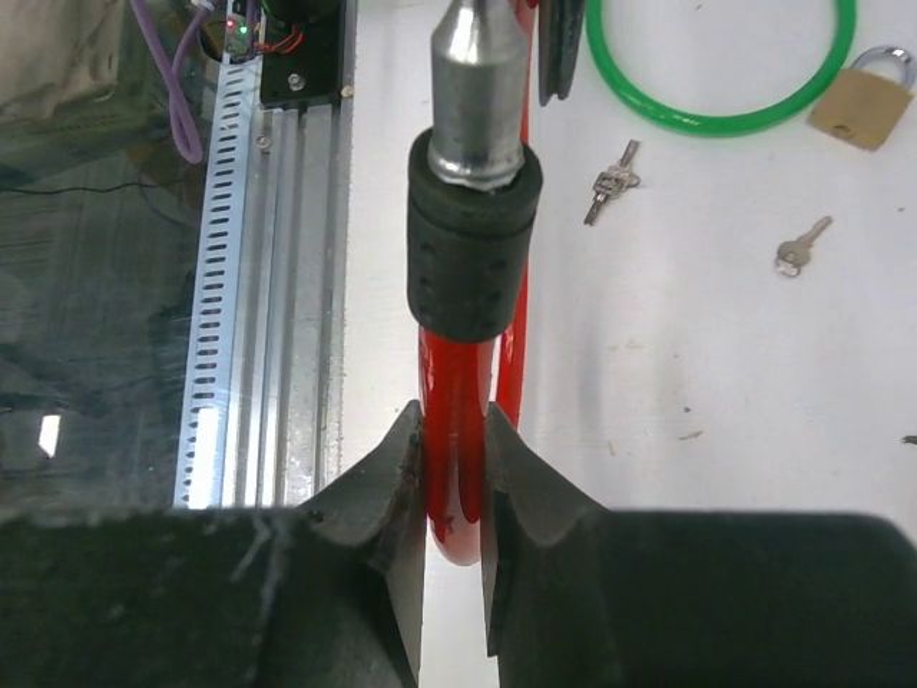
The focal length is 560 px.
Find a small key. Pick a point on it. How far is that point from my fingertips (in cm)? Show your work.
Where the fingertips would meet: at (455, 414), depth: about 14.9 cm
Small key: at (794, 254), depth: about 36.2 cm
Ahead = object depth - fingertip depth = 36.2 - 14.9 = 21.3 cm
Right of the fingertips: about 22.0 cm
Down from the fingertips: about -7.9 cm
Total distance = sqrt(ahead^2 + right^2 + down^2) = sqrt(21.3^2 + 22.0^2 + (-7.9)^2) = 31.6 cm
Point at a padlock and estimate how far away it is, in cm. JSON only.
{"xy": [861, 106], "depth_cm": 36.3}
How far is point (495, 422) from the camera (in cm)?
12.5
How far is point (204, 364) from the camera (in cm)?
42.5
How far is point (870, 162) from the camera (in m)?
0.37
